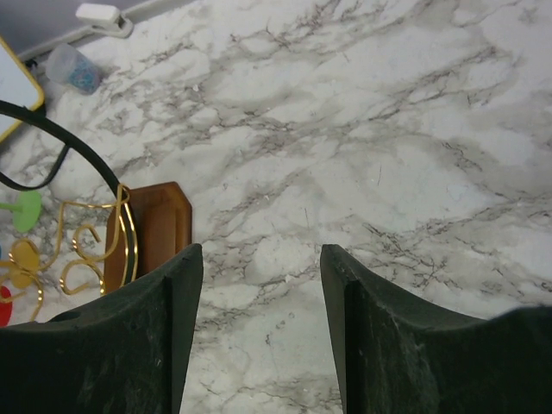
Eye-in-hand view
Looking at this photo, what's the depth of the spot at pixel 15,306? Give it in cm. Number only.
52.5

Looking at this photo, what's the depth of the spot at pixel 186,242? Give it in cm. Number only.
40.1

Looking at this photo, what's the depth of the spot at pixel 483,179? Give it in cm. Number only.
29.1

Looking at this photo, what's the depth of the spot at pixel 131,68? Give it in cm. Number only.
51.8

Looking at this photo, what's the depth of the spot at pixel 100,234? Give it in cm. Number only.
47.4

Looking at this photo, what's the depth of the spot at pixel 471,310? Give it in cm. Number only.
27.6

